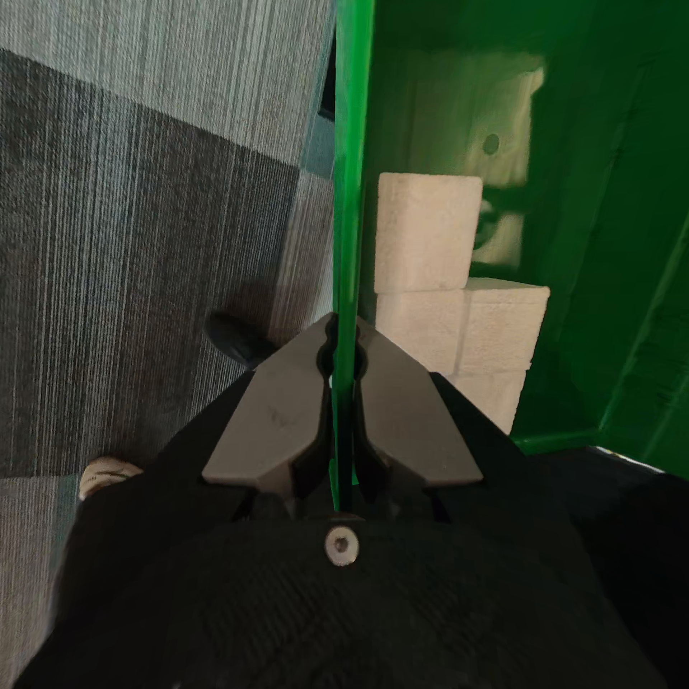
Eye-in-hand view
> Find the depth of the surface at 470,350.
15.9cm
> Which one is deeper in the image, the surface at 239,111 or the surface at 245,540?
the surface at 239,111
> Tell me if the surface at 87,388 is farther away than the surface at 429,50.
yes
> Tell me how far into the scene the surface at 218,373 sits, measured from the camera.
83.6cm
